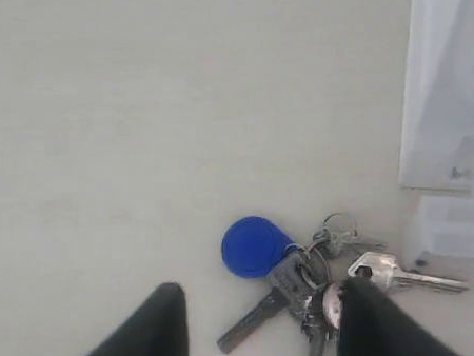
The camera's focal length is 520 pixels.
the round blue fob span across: 3.1 cm.
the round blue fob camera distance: 25.5 cm.
